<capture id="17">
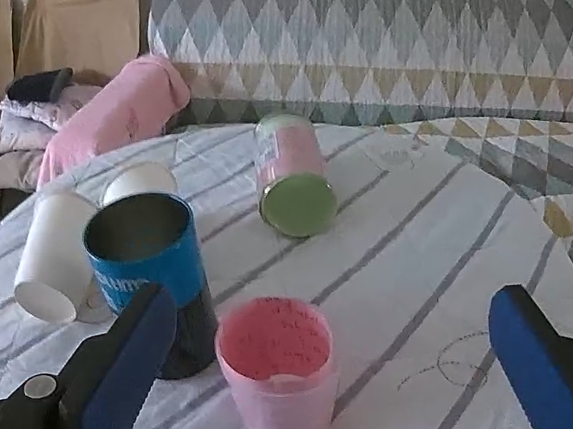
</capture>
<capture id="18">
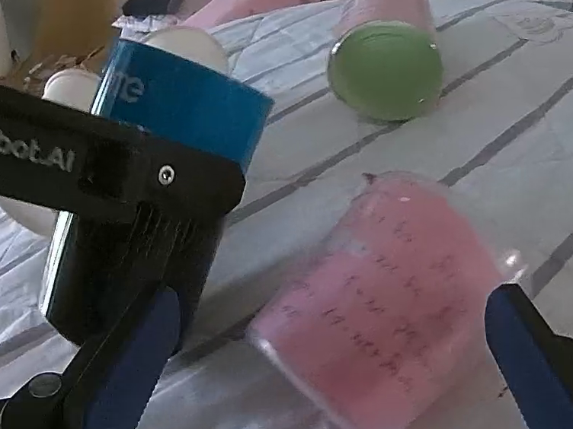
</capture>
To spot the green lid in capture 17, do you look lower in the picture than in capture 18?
Yes.
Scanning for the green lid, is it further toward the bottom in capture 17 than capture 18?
Yes.
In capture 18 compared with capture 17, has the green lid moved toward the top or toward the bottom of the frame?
Toward the top.
